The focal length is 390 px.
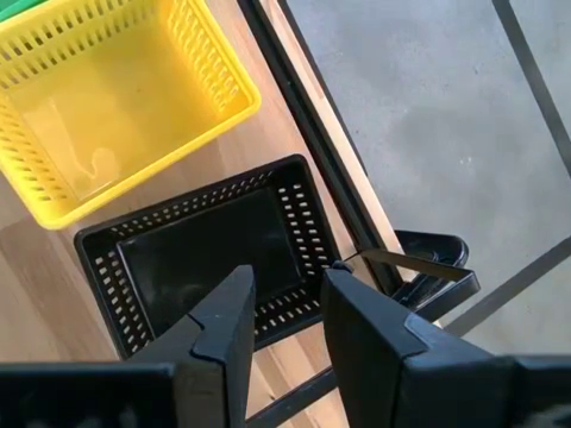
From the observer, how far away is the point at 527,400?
0.04 meters

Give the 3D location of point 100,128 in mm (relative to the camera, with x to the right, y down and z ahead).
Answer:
(-140, -64, 280)

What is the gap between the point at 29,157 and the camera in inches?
9.60

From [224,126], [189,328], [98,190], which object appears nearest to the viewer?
[189,328]

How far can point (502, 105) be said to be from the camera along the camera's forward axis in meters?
1.54

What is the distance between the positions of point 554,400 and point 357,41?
1458mm

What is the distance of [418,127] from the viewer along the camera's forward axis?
142.0 centimetres

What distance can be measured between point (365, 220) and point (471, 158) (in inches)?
51.06

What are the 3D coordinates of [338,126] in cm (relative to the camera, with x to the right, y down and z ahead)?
(4.9, -8.3, 37.2)

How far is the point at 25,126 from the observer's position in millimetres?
260

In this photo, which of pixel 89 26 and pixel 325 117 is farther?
pixel 325 117

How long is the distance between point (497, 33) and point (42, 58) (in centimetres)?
171.1

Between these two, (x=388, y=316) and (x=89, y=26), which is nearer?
(x=388, y=316)

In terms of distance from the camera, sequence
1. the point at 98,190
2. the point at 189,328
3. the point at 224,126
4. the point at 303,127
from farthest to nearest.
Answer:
the point at 303,127, the point at 98,190, the point at 224,126, the point at 189,328

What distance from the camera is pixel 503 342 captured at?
5.039 ft

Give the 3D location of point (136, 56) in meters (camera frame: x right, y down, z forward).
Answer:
(-0.115, -0.121, 0.287)

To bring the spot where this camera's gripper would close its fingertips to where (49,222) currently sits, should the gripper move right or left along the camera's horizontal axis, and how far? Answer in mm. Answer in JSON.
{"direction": "left", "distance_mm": 137}

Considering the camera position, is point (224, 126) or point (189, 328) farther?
point (224, 126)

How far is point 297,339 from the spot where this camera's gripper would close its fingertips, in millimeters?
287

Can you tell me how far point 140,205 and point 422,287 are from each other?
274 mm

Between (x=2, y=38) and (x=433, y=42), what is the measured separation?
1.51 metres

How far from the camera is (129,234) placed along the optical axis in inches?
10.93

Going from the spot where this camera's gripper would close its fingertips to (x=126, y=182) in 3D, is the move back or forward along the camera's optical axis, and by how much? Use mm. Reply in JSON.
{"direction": "forward", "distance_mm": 114}

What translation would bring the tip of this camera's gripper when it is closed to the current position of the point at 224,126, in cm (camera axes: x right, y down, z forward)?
(-4.1, -7.5, 13.4)

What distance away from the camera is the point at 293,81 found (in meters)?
0.34

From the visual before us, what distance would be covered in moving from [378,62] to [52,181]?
1.31 metres

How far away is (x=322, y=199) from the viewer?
34.6cm
